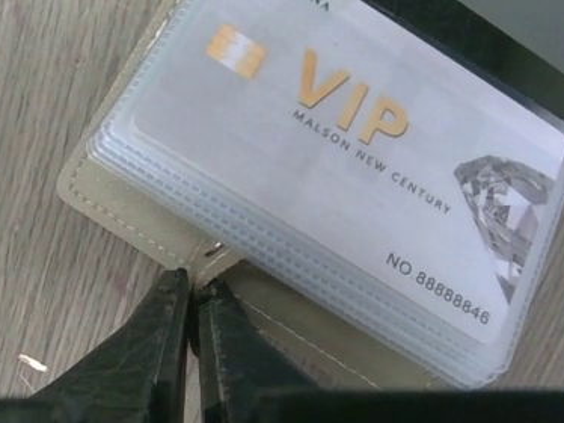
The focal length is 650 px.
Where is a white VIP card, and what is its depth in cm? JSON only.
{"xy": [315, 114], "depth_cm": 13.1}
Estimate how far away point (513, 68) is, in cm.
14.1
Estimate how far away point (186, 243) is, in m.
0.137
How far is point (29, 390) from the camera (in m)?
0.187
